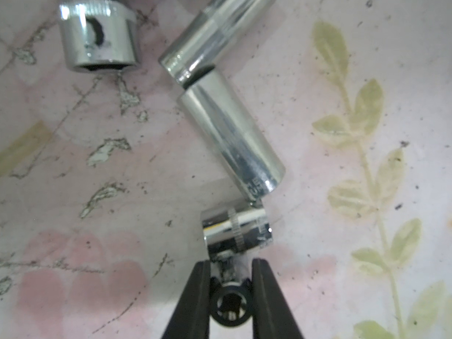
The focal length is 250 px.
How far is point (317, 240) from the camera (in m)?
0.117
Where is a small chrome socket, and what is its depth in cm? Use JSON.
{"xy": [235, 233], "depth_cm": 9.3}
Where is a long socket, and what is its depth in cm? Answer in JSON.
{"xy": [230, 138], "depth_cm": 8.9}
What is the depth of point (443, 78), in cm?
11.4
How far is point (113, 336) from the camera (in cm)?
11.2
